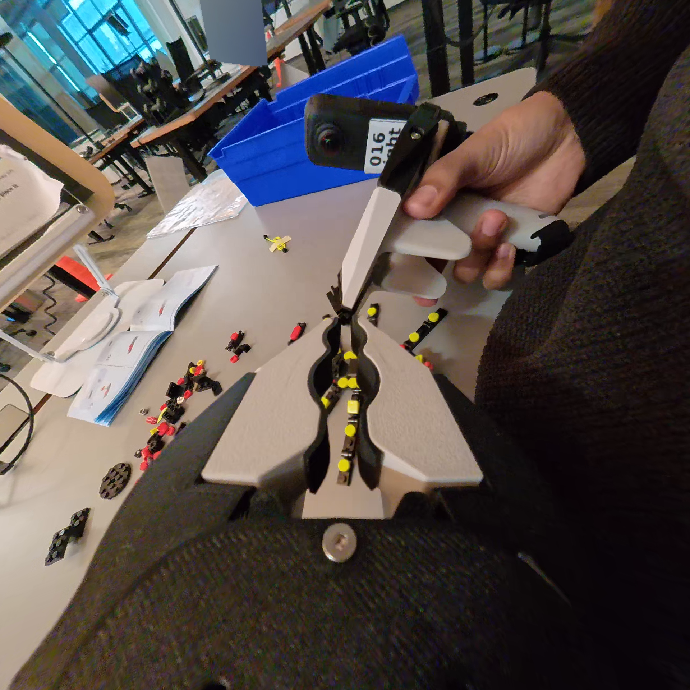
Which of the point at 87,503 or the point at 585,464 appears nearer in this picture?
the point at 585,464

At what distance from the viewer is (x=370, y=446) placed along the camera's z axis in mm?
72

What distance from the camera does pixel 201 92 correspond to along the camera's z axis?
2.22 meters

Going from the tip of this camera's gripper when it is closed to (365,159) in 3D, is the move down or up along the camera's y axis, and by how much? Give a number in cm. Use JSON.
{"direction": "up", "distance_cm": 13.4}

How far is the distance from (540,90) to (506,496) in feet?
0.82

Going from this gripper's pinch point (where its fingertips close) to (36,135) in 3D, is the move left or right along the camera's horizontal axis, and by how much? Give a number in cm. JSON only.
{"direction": "left", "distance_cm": 40.2}

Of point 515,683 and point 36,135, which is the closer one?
point 515,683

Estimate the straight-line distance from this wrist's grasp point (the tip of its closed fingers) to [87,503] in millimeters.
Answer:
320

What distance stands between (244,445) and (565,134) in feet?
0.83

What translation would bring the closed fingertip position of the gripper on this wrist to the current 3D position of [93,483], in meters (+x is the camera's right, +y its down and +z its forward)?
(-0.249, 0.152, 0.135)

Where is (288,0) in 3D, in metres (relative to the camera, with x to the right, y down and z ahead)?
(-0.927, -5.634, 4.740)

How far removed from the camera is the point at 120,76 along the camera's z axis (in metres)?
2.19

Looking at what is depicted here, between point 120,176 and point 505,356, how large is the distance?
6.26 m

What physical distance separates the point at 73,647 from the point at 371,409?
0.218 feet

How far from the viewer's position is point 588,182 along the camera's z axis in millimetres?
195

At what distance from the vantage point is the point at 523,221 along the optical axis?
0.19 m

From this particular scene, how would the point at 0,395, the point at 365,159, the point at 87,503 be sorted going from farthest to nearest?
1. the point at 0,395
2. the point at 87,503
3. the point at 365,159

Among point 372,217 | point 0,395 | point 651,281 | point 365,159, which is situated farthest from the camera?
point 0,395

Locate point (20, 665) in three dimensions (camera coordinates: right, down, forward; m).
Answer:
(-0.235, 0.232, 0.210)

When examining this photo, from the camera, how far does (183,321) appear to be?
0.40 meters

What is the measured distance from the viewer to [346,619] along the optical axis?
4.2 cm

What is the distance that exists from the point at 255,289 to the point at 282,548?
14.35 inches

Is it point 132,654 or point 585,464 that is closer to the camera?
point 132,654

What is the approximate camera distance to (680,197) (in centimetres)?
9.9

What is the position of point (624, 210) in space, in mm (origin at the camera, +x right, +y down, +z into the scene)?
(117, -56, 121)

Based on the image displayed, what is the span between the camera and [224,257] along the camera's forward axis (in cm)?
47.1

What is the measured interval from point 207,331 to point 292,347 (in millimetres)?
302
